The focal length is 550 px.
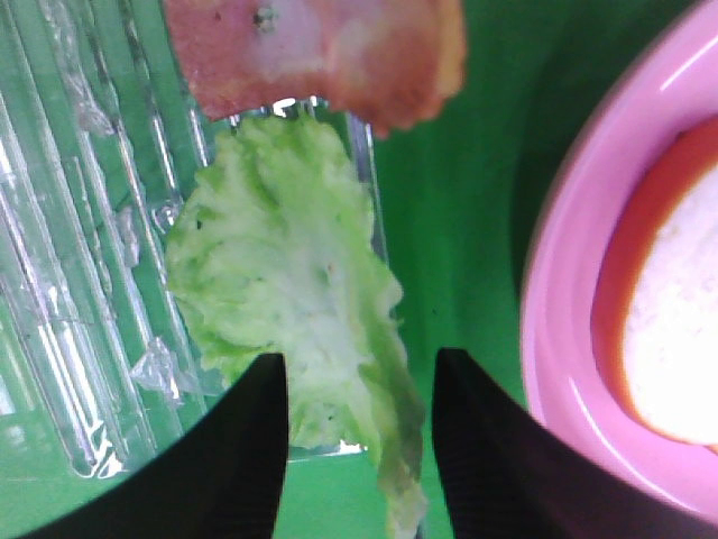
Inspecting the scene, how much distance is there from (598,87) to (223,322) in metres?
0.130

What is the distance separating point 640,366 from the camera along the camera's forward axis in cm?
15.6

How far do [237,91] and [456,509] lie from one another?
115 millimetres

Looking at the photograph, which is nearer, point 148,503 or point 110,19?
point 148,503

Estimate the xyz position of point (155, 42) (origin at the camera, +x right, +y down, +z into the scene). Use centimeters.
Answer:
(-5.5, -5.5, 15.2)

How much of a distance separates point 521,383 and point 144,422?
0.130 metres

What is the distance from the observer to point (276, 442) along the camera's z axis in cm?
10.6

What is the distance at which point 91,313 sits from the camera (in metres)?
0.180

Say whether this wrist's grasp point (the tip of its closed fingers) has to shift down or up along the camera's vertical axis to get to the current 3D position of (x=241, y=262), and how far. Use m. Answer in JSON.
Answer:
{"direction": "up", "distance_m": 0.027}

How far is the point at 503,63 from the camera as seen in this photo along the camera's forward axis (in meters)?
0.151

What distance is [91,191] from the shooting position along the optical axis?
16.7 centimetres

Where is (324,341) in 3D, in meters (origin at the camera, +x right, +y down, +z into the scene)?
(-0.010, 0.030, 0.169)

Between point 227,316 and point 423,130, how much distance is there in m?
0.083

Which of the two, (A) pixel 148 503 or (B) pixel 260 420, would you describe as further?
(B) pixel 260 420

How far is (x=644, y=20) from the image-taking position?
0.146 meters

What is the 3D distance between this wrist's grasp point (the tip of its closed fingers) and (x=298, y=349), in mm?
58

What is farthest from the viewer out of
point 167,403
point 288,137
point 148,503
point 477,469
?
point 167,403

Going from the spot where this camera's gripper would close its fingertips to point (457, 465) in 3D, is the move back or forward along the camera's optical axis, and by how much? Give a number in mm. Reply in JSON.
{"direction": "back", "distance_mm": 21}

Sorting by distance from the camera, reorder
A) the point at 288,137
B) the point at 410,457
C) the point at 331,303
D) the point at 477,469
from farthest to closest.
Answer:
1. the point at 331,303
2. the point at 288,137
3. the point at 410,457
4. the point at 477,469

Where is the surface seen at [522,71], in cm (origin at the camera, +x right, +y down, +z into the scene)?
(4.5, -4.7, 15.1)

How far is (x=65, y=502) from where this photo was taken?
0.208 metres

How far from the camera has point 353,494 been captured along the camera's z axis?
203 millimetres

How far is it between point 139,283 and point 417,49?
13.7 centimetres

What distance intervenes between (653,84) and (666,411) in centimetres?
9.3

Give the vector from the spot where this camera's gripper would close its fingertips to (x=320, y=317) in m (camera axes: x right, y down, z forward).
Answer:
(-0.011, -0.010, 0.044)

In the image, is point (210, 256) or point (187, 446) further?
point (210, 256)

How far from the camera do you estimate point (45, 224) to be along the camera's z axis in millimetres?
171
